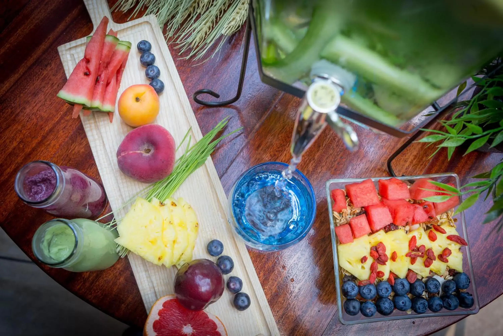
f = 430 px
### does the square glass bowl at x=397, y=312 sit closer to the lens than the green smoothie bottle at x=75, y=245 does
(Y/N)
N.

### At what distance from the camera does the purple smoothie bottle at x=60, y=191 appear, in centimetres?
42.2 cm.

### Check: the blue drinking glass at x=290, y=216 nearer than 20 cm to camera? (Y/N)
N.

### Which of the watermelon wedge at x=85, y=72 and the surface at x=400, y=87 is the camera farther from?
The watermelon wedge at x=85, y=72.

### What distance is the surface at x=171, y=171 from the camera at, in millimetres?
491 mm.

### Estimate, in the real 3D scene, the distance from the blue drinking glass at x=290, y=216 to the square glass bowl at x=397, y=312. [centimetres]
15.8 cm.

